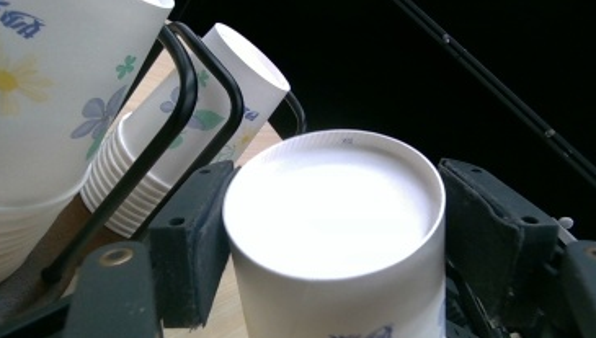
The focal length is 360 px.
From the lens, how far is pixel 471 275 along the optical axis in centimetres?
8.3

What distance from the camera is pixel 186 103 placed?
131 millimetres

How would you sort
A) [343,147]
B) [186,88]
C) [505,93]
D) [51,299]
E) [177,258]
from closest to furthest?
[177,258] → [343,147] → [186,88] → [51,299] → [505,93]

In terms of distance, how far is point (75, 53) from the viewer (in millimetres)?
95

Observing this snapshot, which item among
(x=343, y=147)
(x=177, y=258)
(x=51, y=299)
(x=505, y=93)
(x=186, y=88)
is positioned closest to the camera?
(x=177, y=258)

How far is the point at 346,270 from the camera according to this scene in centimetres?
7.1

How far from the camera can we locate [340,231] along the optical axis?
81mm

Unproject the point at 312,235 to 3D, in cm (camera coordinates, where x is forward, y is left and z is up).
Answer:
(8.0, -0.3, -1.5)

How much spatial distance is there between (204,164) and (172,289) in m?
0.11

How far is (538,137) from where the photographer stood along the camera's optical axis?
3.179 feet

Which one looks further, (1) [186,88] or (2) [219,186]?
(1) [186,88]

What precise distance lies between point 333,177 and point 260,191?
2.0cm

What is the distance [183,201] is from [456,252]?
2.65 inches

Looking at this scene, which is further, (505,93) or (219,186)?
(505,93)

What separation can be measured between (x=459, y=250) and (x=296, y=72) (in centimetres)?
121.5

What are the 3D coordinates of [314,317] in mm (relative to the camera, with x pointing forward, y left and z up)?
(74, -3, -31)

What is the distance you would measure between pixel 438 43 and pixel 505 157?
1.278 ft

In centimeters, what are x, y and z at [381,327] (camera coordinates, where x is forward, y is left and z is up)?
(7.6, -1.8, -3.4)

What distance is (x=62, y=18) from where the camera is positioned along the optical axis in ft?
0.29

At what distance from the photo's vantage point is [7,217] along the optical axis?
0.12 meters

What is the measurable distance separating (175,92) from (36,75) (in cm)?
9.1

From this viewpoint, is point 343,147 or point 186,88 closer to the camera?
point 343,147

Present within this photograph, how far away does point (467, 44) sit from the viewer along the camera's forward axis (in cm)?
102.0
